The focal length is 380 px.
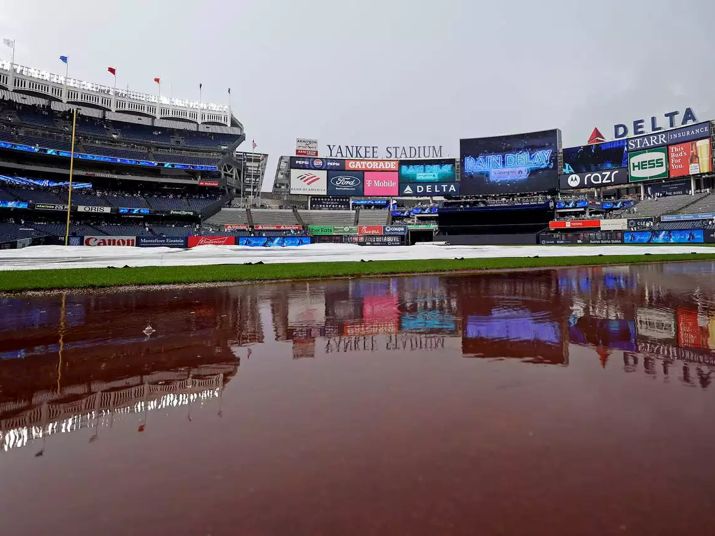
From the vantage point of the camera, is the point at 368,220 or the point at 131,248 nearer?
the point at 131,248

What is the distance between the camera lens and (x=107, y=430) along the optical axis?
2.80m

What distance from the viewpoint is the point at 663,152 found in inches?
2065

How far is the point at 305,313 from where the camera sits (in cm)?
758

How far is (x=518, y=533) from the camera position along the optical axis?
69.7 inches

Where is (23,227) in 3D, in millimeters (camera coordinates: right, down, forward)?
(-37661, -4602, 40629)

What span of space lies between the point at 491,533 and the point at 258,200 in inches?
2673

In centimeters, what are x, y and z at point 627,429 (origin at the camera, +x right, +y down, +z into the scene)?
(192, 115, 278)

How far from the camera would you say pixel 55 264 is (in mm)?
17465

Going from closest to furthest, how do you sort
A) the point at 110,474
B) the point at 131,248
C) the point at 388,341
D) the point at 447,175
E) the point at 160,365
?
the point at 110,474
the point at 160,365
the point at 388,341
the point at 131,248
the point at 447,175

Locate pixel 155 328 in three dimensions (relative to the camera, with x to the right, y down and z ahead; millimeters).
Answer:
(-3381, 1007, 6112)

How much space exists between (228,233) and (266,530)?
53726 mm

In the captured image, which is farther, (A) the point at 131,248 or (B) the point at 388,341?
(A) the point at 131,248

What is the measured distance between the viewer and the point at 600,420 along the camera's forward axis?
9.60ft

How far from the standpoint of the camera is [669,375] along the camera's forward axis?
3979 mm

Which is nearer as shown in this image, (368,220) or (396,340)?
(396,340)

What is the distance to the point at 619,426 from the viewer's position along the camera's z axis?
2824 millimetres

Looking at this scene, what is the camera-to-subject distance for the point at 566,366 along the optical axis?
426 centimetres

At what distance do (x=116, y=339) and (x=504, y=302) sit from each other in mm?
7685

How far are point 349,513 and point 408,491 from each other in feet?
1.18

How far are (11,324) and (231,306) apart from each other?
3.77 meters

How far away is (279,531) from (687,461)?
7.92 feet

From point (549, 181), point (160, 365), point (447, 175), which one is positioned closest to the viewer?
point (160, 365)
